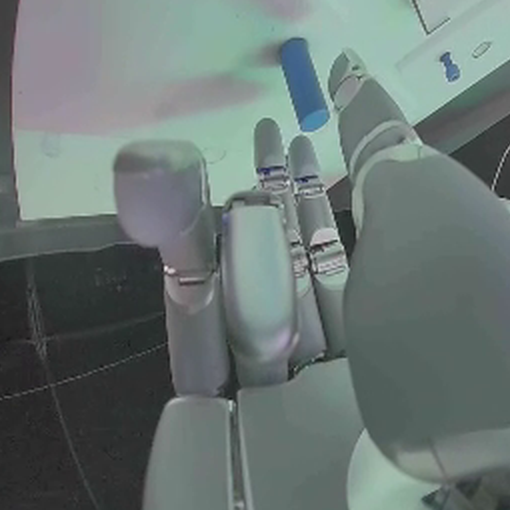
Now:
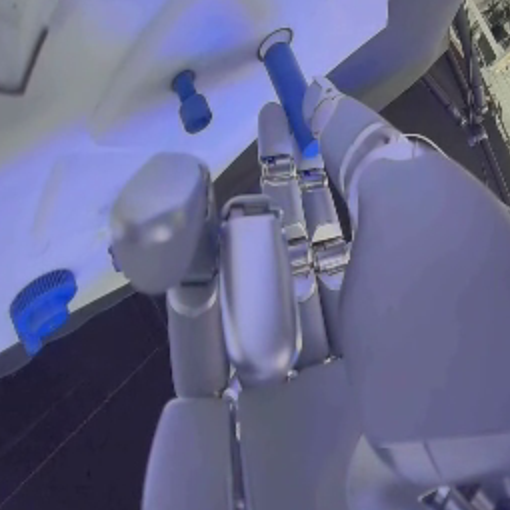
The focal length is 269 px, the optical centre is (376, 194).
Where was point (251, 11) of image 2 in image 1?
[476, 30]
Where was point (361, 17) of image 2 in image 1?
out of view
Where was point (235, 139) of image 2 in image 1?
[430, 104]
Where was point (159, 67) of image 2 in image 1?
[437, 46]
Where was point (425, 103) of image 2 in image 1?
out of view
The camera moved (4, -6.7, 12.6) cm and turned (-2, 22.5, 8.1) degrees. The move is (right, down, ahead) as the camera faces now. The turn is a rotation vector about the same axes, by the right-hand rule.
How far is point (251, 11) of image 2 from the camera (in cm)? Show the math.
Match in image 1: (476, 30)
Lens distortion: too large to triangulate
Depth ≈ 10.1 cm
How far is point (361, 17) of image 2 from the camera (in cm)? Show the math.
Match in image 1: out of view, so can't triangulate
Depth ≈ 18.4 cm
